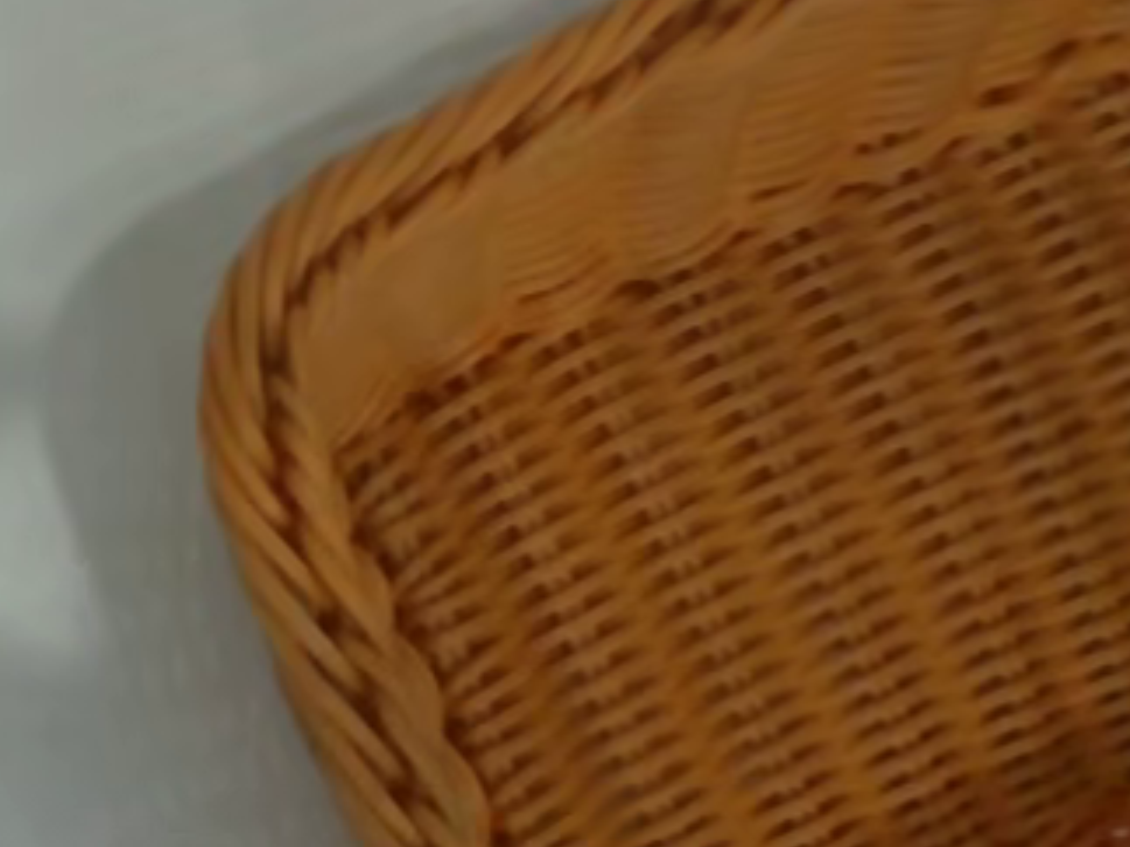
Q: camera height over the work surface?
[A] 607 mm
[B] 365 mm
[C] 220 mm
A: [B]
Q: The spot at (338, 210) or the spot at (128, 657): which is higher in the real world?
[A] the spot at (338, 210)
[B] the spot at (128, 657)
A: [A]
